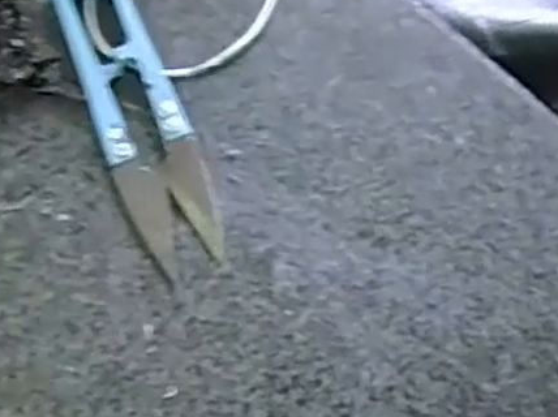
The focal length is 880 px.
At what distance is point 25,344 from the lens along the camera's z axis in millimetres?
218

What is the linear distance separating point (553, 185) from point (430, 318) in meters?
0.049

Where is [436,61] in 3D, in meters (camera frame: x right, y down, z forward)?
(0.044, -0.041, 0.244)

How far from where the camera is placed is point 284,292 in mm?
220

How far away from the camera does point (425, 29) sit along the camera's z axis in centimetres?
24.8

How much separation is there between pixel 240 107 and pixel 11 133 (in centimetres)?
6.3

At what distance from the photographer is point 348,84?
0.796 ft

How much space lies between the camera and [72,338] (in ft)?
0.716

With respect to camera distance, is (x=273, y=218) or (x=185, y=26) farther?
(x=185, y=26)

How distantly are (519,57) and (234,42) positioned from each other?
84 millimetres

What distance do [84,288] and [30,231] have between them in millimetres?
22

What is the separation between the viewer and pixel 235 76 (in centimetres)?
24.5

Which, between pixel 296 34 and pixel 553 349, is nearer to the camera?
pixel 553 349

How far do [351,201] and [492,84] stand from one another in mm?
52

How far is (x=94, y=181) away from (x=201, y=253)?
0.036 metres

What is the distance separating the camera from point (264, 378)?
0.695ft

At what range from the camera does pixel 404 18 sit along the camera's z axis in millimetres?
250

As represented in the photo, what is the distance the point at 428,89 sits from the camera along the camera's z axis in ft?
0.788

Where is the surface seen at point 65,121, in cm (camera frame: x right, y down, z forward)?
(-5.8, -2.4, 24.1)

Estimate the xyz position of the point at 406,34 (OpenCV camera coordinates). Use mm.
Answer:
(36, -49, 248)

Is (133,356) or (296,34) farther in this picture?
(296,34)
